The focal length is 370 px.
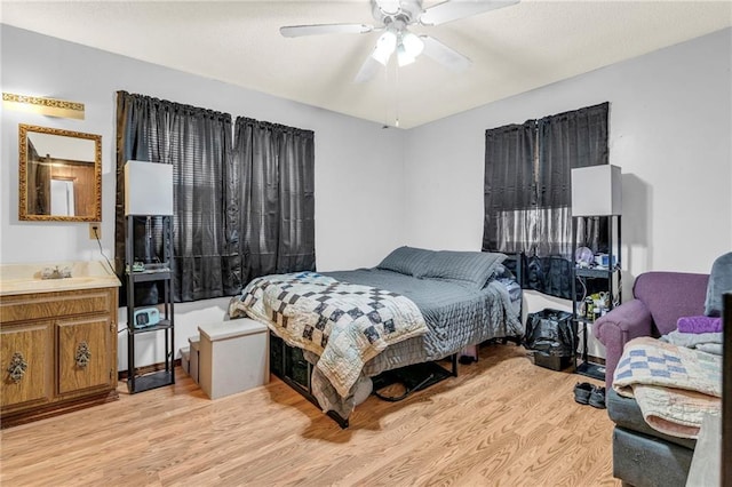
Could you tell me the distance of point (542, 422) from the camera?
2246mm

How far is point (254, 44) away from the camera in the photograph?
2.67 m

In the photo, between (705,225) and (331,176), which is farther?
(331,176)

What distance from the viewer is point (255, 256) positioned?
3.53 meters

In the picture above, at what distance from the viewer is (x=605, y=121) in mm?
3053

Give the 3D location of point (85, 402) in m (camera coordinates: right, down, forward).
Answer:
(-1.87, 1.06, 2.46)

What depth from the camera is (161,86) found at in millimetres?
3062

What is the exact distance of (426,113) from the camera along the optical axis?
4219mm

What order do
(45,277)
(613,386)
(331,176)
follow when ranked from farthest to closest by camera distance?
1. (331,176)
2. (45,277)
3. (613,386)

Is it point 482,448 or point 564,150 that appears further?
point 564,150

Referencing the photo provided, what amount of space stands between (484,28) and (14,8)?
2.99 metres

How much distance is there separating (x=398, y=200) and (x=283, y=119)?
182 cm

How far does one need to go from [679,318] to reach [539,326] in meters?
1.00

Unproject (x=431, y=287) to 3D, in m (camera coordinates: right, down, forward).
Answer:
(0.57, 0.38, 3.19)

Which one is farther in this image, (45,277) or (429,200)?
(429,200)

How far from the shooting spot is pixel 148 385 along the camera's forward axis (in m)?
2.72

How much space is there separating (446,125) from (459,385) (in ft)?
9.65

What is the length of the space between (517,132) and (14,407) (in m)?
4.39

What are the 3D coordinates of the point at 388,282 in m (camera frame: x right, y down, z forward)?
(0.21, 0.37, 3.43)

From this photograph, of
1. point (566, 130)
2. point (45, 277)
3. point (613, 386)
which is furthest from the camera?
point (566, 130)

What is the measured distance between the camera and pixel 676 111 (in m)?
2.74

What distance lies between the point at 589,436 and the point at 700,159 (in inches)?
83.0

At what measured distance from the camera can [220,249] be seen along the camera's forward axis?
3316mm
